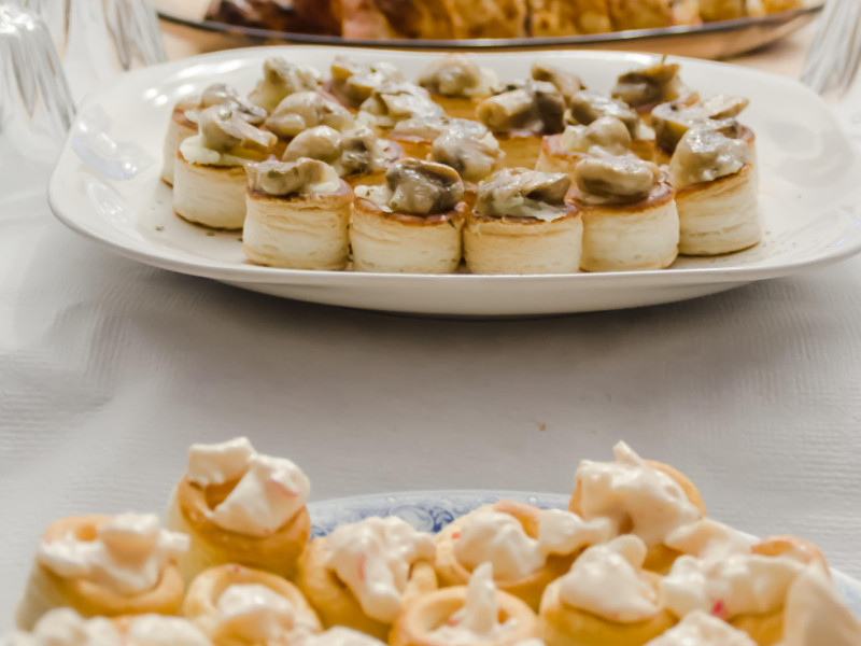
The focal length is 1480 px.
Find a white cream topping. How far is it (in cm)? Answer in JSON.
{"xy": [521, 547], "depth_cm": 40.7}
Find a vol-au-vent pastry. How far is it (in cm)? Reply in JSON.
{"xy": [106, 567], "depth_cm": 38.1}
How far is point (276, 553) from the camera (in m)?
0.405
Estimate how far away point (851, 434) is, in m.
0.591
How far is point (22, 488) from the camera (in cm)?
55.4
